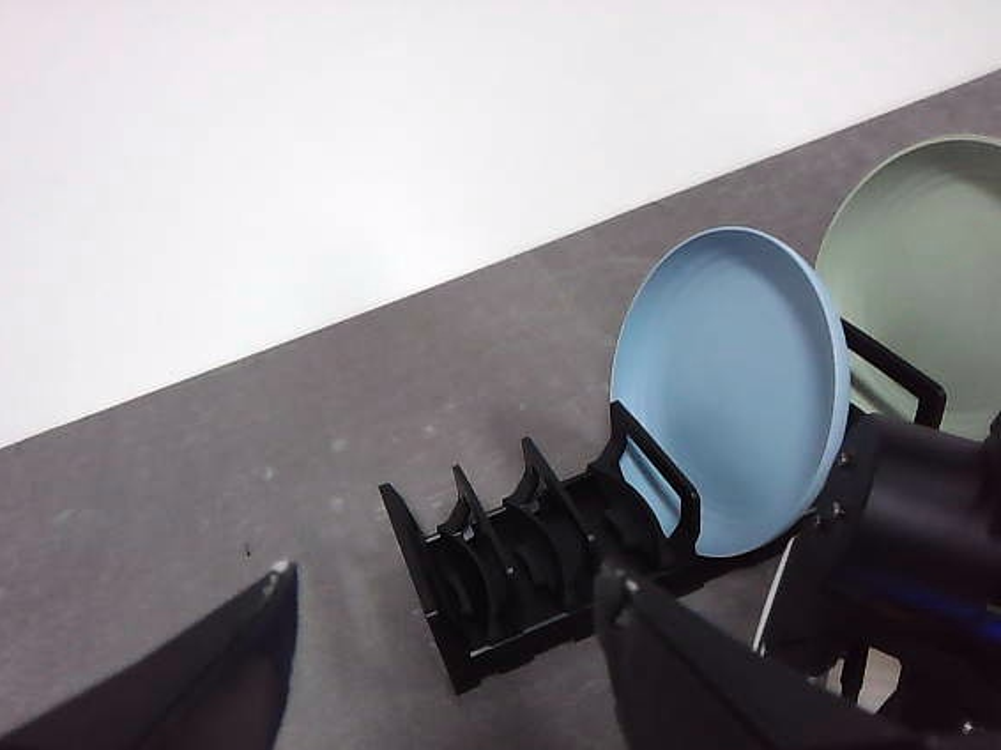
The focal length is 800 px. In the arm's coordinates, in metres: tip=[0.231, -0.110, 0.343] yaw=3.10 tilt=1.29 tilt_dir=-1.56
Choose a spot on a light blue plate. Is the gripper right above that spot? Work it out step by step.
Light blue plate: pixel (731, 352)
Spot straight below the gripper: below the picture
Offset right in the picture ~ 0.139 m
Offset up in the picture ~ 0.354 m
Picture right, in the arm's axes = (cos(yaw), sin(yaw)) = (cos(3.10), sin(3.10)) = (-0.999, 0.042)
Picture up, in the arm's axes = (-sin(yaw), cos(yaw)) = (-0.042, -0.999)
Move = offset right * picture right + offset up * picture up = 0.139 * (-0.999, 0.042) + 0.354 * (-0.042, -0.999) = (-0.154, -0.348) m
Target = tip + move = (0.231, -0.110) + (-0.154, -0.348) = (0.077, -0.458) m
Distance to move = sqrt((-0.154)**2 + (-0.348)**2) = 0.381 m
Lined up (within 0.02 m)? 0.381 >= 0.02, so no
